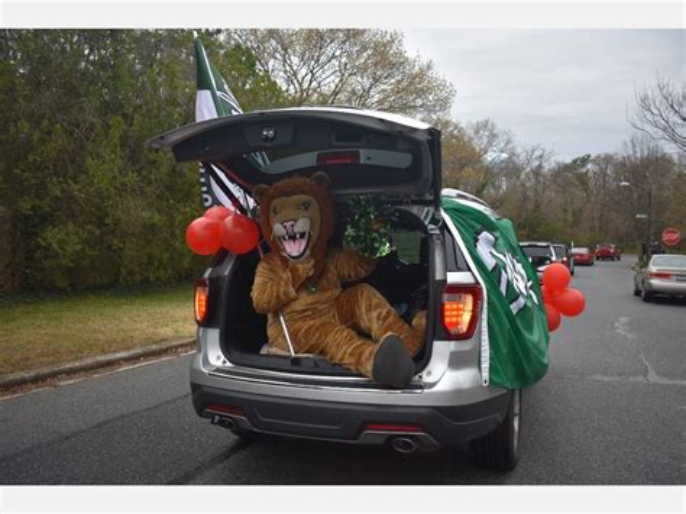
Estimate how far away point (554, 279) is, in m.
5.508
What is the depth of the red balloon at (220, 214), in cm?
398.8
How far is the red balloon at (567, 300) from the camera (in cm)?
550.8
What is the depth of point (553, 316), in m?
5.473
